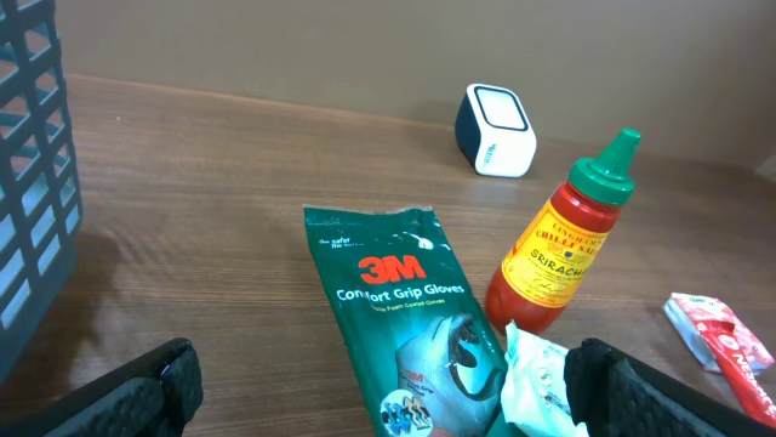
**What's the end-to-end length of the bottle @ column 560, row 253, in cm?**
Estimated 18 cm.

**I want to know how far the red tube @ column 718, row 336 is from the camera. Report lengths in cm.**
The camera is 35 cm from the red tube @ column 718, row 336.

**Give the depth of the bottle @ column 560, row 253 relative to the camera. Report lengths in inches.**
11 in, roughly.

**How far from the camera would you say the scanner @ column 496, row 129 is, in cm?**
Roughly 53 cm.

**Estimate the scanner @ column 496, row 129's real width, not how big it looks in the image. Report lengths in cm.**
About 12 cm, judging by the image.

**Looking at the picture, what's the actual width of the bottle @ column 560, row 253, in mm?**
I'd put it at 50 mm.

